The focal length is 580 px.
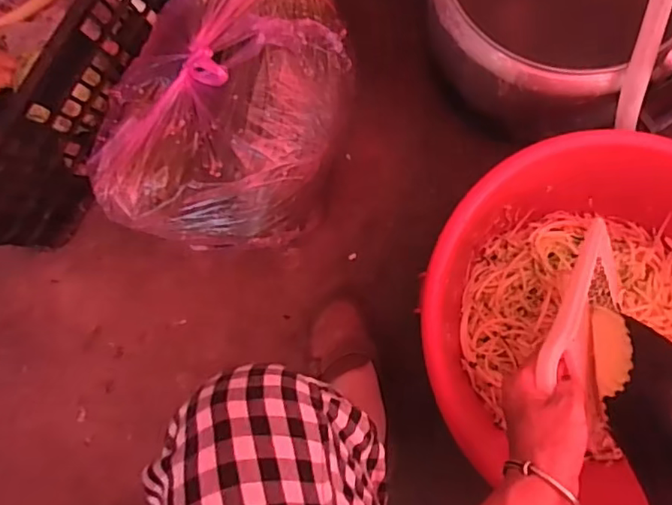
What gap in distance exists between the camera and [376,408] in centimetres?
74.3

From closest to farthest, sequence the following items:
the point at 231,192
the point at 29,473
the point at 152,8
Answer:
the point at 231,192 < the point at 152,8 < the point at 29,473

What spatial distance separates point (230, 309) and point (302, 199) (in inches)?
7.82

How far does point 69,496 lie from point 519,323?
0.636 m

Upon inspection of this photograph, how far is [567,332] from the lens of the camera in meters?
0.466

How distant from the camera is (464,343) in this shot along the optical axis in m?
0.764

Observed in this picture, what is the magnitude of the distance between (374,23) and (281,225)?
37.3 cm

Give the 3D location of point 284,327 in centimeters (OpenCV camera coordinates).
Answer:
(-6.4, 9.9, 83.5)

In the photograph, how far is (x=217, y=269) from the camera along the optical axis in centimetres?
86.7

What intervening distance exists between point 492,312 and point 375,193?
0.798 feet

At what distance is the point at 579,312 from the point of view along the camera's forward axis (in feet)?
1.603

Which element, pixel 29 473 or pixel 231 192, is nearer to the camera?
pixel 231 192

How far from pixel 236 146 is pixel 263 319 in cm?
26.8

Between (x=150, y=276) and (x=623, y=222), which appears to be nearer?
(x=623, y=222)

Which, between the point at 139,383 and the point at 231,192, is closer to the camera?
the point at 231,192

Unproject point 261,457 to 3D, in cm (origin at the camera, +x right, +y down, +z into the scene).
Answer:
(-3.7, 11.0, 34.2)

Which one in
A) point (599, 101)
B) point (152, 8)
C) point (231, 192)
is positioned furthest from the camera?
point (152, 8)

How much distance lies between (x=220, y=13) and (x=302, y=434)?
20.89 inches

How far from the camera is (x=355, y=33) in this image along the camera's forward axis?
0.884 metres

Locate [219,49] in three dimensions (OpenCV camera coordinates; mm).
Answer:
(-132, -242, 688)

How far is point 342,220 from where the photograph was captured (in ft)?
2.817

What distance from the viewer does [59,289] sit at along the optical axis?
909 millimetres

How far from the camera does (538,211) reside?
0.780 metres
